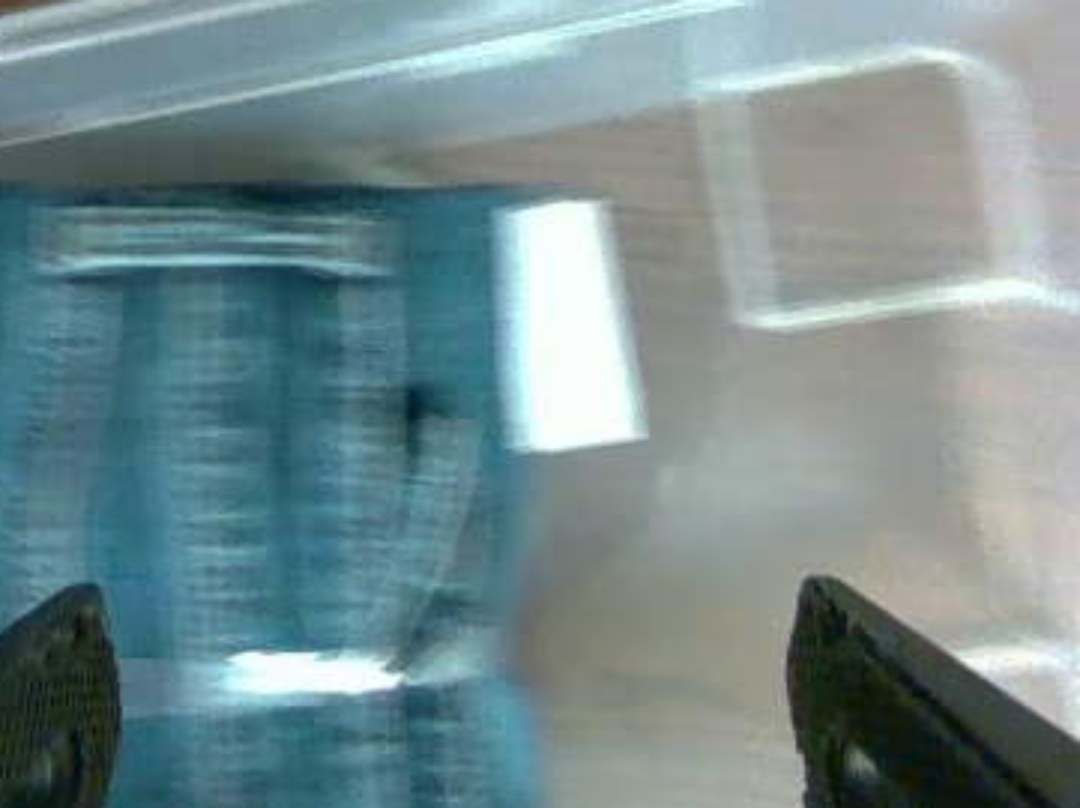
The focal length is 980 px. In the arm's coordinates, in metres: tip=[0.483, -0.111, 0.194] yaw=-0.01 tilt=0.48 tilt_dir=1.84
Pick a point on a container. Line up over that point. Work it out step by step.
Container: at (958, 61)
Going straight down, the gripper lands at: (551, 403)
Offset right in the image ≈ 0.115 m
Offset up in the image ≈ 0.099 m
Image right, in the arm's axes = (cos(yaw), sin(yaw)) = (cos(-0.01), sin(-0.01)) = (1.000, -0.010)
Image up, in the arm's axes = (-sin(yaw), cos(yaw)) = (0.010, 1.000)
Move = offset right * image right + offset up * image up = 0.115 * (1.000, -0.010) + 0.099 * (0.010, 1.000) = (0.116, 0.098) m
Target = tip + move = (0.483, -0.111) + (0.116, 0.098) = (0.599, -0.013) m
Distance to move = sqrt(0.116^2 + 0.098^2) = 0.152 m
Lined up before moving (within 0.02 m)? 0.152 >= 0.02, so no
